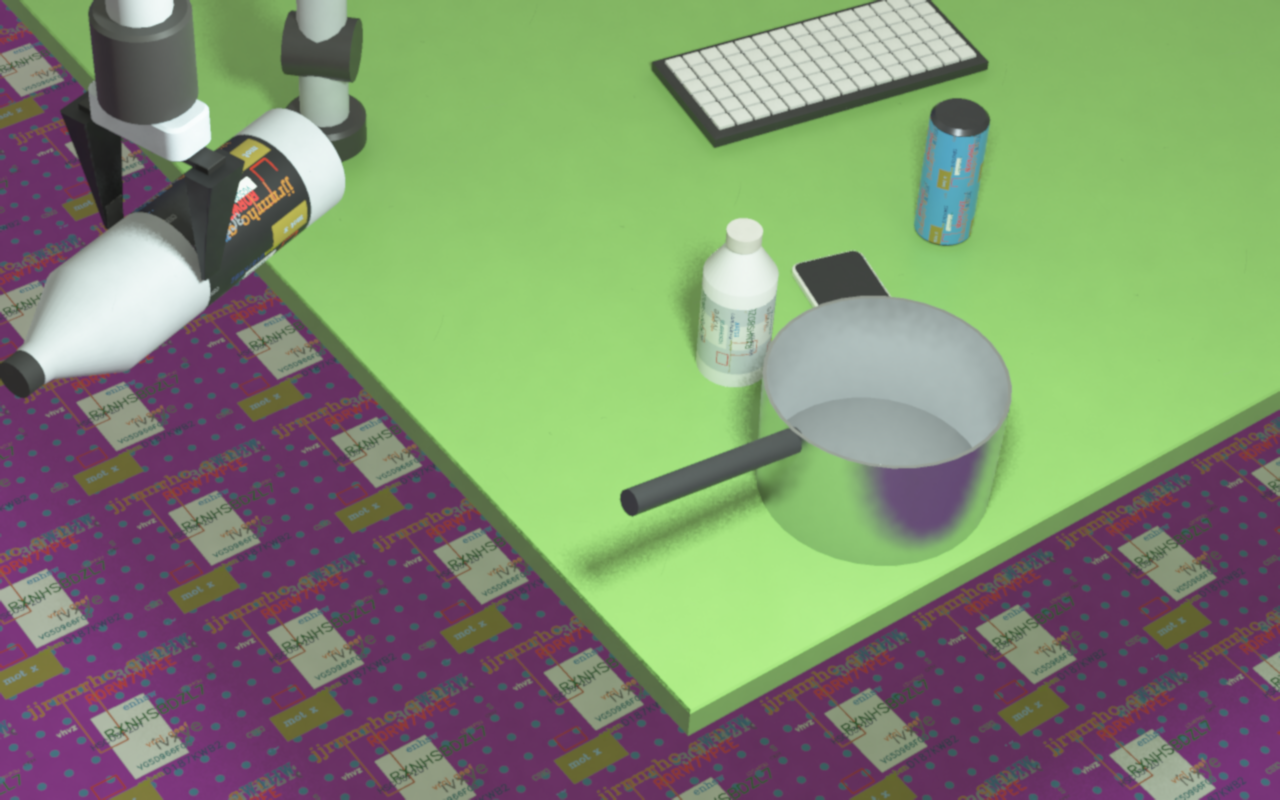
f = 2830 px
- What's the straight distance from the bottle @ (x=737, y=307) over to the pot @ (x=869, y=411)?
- around 0.5 ft
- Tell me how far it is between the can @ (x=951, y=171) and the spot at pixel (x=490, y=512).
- around 1.7 ft
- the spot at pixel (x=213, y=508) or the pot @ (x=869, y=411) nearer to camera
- the pot @ (x=869, y=411)
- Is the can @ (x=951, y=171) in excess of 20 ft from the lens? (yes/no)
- no
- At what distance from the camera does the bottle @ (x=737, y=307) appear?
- around 7.7 ft
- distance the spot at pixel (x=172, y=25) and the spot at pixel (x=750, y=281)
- around 2.0 ft
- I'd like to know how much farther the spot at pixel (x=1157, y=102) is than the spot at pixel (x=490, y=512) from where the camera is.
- around 1.4 ft
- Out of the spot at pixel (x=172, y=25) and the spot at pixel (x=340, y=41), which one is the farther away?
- the spot at pixel (x=340, y=41)
